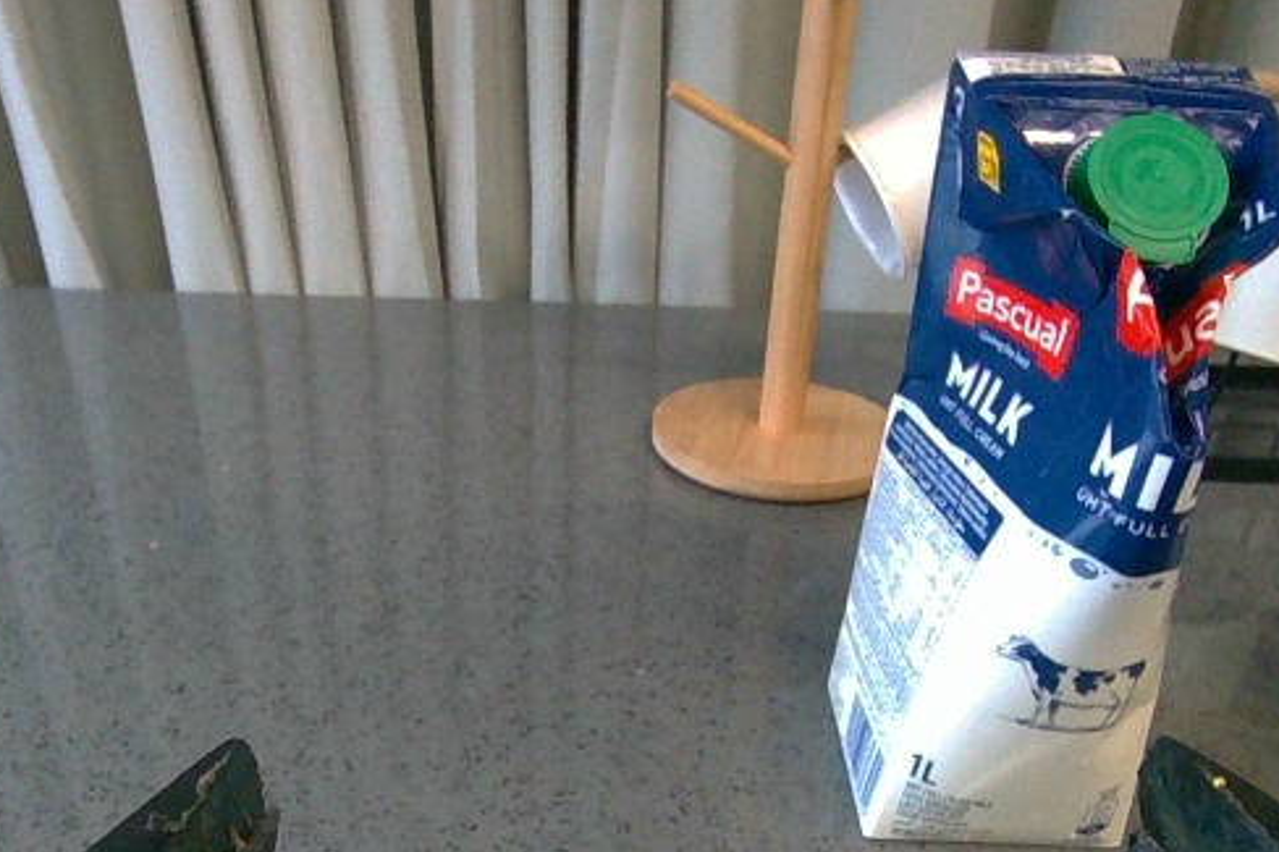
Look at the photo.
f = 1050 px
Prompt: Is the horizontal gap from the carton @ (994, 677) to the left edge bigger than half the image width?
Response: yes

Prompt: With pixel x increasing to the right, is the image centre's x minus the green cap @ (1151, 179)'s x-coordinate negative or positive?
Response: negative

